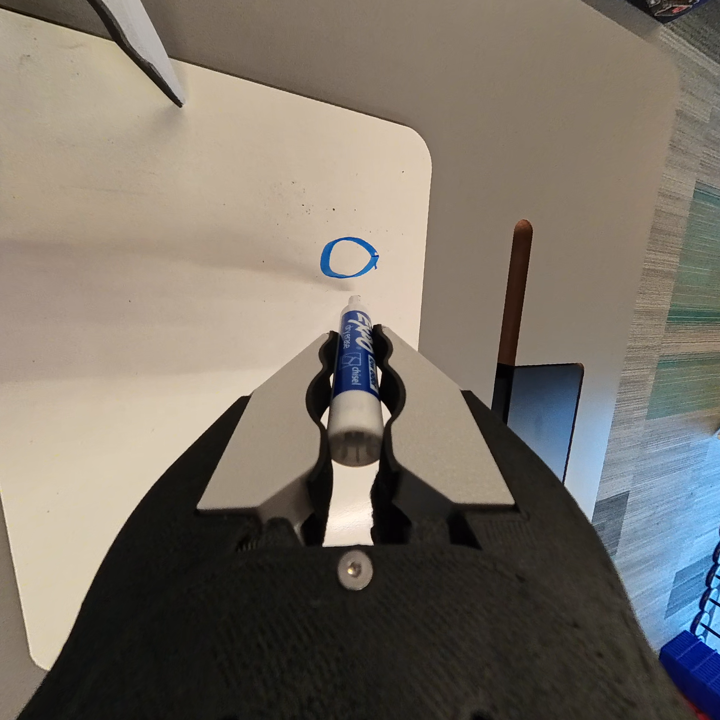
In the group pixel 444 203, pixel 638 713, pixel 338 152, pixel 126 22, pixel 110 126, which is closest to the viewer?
pixel 638 713

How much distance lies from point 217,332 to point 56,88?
119 millimetres

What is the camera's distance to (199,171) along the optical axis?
153 millimetres

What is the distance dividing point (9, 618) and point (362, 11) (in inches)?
14.87

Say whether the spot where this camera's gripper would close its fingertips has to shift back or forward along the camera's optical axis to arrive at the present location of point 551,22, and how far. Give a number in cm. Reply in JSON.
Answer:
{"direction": "forward", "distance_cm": 6.1}

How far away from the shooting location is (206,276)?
16.2 centimetres

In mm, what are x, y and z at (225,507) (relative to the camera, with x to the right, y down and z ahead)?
(-28, 31, 64)

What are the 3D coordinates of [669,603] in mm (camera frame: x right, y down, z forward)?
(2497, 1967, 2439)

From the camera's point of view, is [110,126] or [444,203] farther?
[444,203]

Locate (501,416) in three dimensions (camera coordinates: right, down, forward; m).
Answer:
(0.127, 0.051, 0.271)

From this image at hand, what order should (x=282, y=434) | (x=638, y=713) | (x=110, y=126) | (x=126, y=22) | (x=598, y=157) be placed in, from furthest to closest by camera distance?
(x=598, y=157) > (x=110, y=126) > (x=126, y=22) > (x=282, y=434) > (x=638, y=713)

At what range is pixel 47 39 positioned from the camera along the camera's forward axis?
12.5 cm

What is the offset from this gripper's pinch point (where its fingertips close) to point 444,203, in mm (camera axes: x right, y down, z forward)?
(60, -95, 55)

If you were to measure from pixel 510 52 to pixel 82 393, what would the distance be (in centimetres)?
33.6

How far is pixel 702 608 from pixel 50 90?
4735 mm

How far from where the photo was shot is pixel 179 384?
167 mm

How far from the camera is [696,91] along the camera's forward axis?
1.430 meters

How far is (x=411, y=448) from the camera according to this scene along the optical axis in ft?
0.252

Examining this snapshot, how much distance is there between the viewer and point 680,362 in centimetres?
181.7

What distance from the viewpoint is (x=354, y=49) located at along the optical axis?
6.69 inches

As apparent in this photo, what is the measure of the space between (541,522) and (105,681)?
0.241 ft

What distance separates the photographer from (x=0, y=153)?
126 mm

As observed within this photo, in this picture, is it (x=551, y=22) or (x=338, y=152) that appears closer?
(x=338, y=152)

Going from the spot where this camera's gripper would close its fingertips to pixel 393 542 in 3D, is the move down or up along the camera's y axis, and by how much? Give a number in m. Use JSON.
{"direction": "down", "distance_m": 0.157}

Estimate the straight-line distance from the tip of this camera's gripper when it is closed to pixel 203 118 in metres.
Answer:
0.131

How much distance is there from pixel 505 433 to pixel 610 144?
0.319m

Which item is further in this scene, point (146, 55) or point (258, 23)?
point (258, 23)
